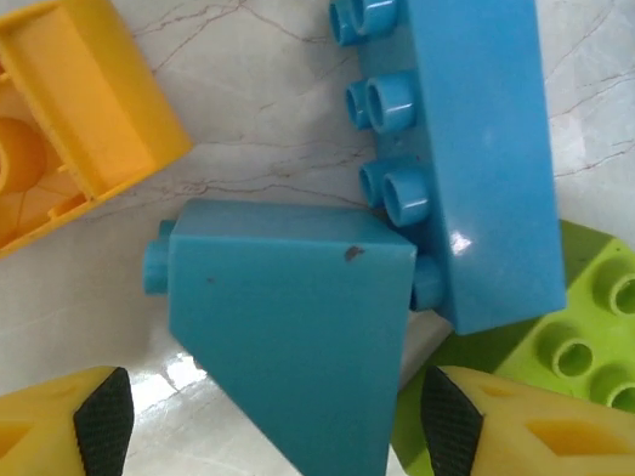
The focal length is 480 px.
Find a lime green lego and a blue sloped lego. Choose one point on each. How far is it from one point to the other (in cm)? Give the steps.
Lime green lego: pixel (591, 333), depth: about 9.5 cm
Blue sloped lego: pixel (294, 333), depth: about 7.6 cm
Offset in the image plane: about 6.1 cm
Depth offset = 9.5 - 7.6 = 1.9 cm
Straight-line distance = sqrt(offset in the image plane^2 + depth offset^2) = sqrt(6.1^2 + 1.9^2) = 6.4 cm
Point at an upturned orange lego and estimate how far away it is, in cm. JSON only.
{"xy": [15, 139], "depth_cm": 8.0}
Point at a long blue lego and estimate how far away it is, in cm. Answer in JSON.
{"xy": [463, 126], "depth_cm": 7.2}
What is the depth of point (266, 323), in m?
0.075
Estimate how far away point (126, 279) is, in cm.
10.3
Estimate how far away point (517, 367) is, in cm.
9.5
